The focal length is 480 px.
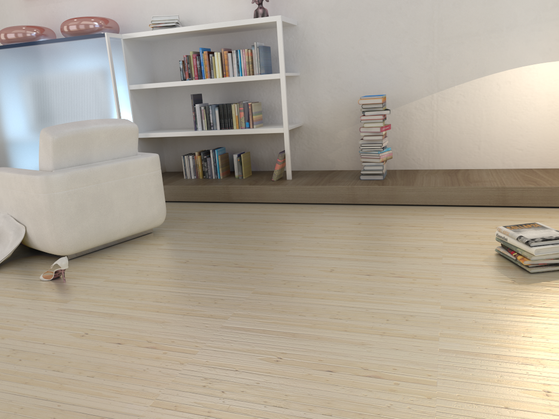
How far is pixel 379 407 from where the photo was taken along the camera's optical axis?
152cm

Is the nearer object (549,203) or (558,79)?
(549,203)

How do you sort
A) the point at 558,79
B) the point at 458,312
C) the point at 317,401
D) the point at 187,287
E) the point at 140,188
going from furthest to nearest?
the point at 558,79, the point at 140,188, the point at 187,287, the point at 458,312, the point at 317,401

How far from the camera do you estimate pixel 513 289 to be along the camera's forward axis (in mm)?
2265

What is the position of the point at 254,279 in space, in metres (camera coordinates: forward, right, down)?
(2.59, -0.13, 0.38)

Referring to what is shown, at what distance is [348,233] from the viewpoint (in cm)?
325

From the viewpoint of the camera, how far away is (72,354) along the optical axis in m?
1.96

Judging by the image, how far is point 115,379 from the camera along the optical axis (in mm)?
1764

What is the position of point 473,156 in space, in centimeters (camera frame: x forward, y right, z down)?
(425, 170, -47)

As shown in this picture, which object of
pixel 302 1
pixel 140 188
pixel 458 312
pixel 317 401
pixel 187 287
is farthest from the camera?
pixel 302 1

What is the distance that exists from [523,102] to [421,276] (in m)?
2.36

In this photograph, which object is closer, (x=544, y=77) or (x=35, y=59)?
(x=544, y=77)

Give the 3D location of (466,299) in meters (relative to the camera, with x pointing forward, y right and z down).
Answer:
(2.20, 0.85, 0.41)

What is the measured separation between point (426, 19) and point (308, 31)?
40.5 inches

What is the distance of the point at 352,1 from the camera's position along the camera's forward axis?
4.25 m

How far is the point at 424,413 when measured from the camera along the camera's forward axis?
1.48 meters

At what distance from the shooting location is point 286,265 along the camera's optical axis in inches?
109

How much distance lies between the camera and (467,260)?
8.70 ft

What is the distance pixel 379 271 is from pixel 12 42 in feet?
14.4

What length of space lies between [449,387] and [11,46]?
495 cm

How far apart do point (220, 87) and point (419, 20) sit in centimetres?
197

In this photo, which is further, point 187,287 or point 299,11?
point 299,11

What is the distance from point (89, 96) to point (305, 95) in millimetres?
2042
